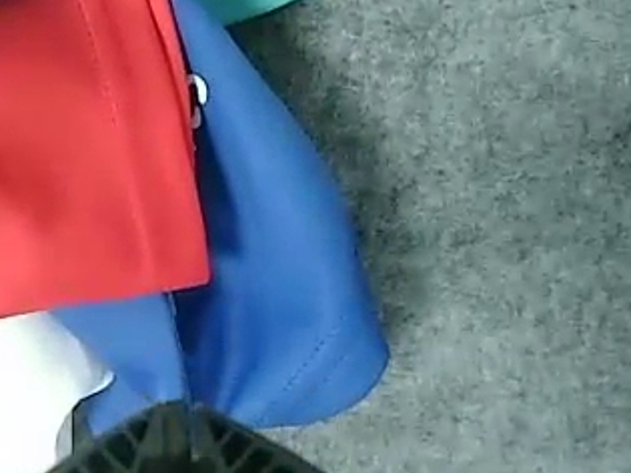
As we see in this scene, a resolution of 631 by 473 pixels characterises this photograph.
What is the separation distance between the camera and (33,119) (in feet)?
0.673

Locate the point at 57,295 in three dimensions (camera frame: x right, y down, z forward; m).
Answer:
(-0.060, 0.014, 0.205)

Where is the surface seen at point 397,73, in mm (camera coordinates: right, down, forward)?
(24, -48, 273)

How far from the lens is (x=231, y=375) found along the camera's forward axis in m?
0.242

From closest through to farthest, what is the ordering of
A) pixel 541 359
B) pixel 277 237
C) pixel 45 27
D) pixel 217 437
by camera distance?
pixel 217 437, pixel 45 27, pixel 277 237, pixel 541 359

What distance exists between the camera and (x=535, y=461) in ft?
0.868

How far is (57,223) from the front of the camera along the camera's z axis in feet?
0.671

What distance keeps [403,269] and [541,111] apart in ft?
0.199

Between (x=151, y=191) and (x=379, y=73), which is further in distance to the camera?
(x=379, y=73)

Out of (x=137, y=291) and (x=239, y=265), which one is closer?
(x=137, y=291)

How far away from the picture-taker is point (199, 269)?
8.69 inches

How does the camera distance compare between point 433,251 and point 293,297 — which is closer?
point 293,297

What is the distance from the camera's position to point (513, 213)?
0.886 ft

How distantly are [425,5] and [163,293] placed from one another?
0.120 m

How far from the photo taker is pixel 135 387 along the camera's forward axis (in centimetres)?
23.3

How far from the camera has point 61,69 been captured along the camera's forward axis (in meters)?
0.211

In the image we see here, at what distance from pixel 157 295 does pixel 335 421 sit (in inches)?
3.05

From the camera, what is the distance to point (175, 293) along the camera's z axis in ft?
0.792

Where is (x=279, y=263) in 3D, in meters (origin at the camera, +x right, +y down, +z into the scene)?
(-0.009, 0.007, 0.234)

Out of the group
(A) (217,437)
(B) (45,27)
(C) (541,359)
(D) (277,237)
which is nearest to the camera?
(A) (217,437)

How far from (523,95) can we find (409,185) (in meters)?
0.042

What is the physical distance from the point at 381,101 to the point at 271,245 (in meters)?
0.065
